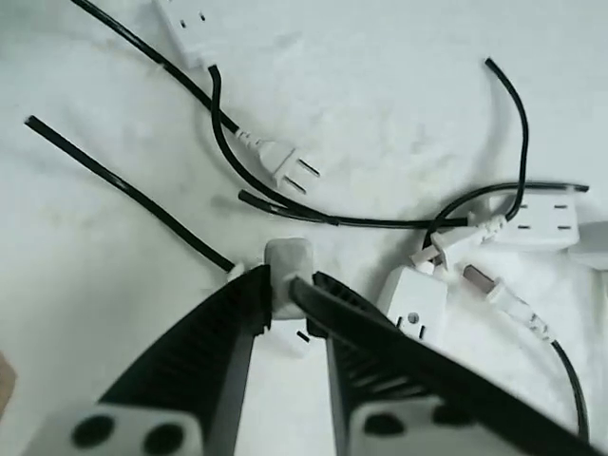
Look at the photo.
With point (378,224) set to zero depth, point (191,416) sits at -159 millimeters.
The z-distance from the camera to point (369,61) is 268 millimeters.
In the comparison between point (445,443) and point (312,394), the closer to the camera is point (445,443).
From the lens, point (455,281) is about 233 millimeters away.
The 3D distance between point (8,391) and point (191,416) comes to 169 millimeters.
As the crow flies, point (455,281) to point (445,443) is 174 millimeters.
